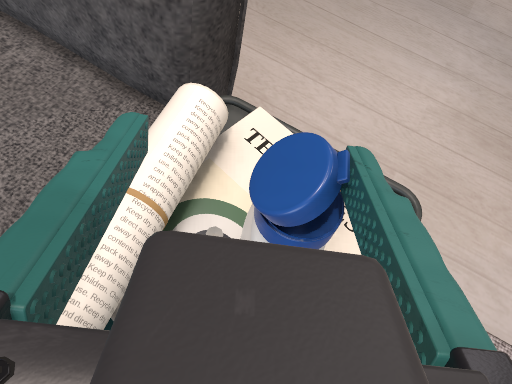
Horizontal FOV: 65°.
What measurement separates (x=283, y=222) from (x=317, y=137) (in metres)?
0.04

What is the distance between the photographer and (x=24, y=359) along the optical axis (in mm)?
56

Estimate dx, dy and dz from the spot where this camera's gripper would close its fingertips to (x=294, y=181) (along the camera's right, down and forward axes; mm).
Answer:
(19, 14, -12)

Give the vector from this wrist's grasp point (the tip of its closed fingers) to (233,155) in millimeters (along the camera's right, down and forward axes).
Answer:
(-21, -21, 269)

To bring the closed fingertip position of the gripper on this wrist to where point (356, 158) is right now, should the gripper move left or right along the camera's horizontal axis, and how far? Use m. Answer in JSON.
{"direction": "right", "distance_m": 0.043}

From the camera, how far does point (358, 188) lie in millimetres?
144

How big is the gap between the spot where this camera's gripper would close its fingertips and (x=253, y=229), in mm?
47

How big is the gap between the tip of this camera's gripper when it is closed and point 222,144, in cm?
27.9

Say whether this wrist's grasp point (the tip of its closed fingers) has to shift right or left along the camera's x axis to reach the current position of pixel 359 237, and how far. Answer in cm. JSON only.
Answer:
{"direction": "right", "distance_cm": 3.9}

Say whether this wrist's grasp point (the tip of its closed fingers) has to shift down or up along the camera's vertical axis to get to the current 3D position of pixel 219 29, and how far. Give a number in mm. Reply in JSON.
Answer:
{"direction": "up", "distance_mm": 218}

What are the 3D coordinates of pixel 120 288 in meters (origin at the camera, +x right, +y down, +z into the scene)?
(-0.106, 0.075, 0.313)

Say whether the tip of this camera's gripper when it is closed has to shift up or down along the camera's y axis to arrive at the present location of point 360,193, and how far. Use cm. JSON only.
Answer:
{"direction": "down", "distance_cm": 1.9}

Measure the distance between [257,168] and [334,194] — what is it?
0.122 ft

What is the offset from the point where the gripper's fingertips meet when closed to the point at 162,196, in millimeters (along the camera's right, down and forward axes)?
(-76, 22, 177)

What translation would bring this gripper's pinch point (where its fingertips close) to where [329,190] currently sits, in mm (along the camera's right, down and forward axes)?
(31, 18, -17)

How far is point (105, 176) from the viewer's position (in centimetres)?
11.7

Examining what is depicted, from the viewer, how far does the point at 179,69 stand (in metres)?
0.61

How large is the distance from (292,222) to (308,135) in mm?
37

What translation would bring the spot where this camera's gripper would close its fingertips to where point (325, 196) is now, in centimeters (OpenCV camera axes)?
(3.0, 2.0, -1.8)

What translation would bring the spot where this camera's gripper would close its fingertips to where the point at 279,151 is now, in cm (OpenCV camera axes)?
(1.4, 0.1, 0.2)
